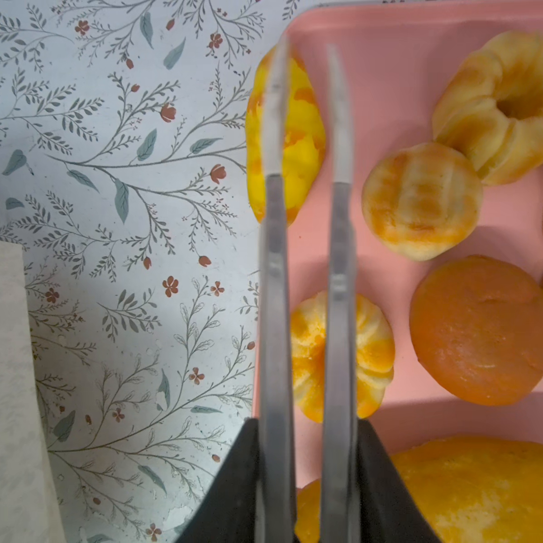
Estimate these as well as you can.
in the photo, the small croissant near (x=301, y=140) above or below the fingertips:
above
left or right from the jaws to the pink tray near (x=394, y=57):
right
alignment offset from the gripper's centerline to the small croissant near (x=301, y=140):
0.3 cm to the left / 6.4 cm up
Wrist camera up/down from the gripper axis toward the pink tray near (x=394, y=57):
up
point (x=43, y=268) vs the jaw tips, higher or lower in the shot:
higher
